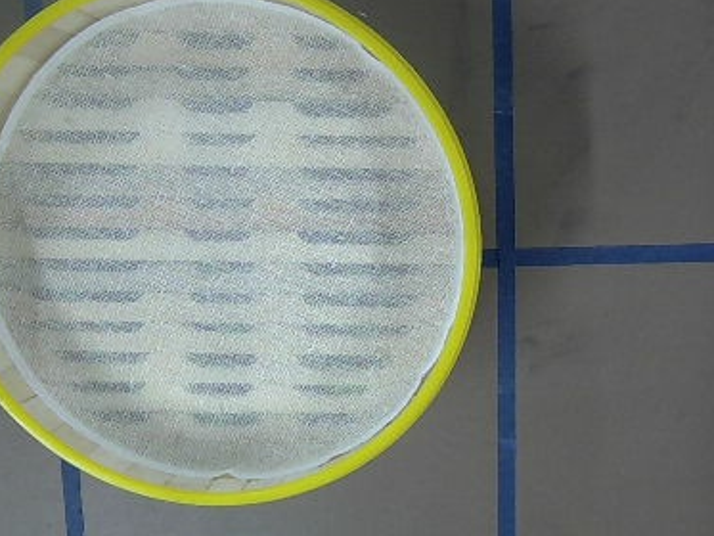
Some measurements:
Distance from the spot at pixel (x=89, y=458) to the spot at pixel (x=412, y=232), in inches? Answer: 6.8 inches
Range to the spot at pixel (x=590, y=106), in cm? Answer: 46.2 centimeters
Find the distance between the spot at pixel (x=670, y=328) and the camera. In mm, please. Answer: 470 millimeters
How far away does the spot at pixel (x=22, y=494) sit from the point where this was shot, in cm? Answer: 51.4 centimeters
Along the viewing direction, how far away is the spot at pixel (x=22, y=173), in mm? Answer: 405 millimeters
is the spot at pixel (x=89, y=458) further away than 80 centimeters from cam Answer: no
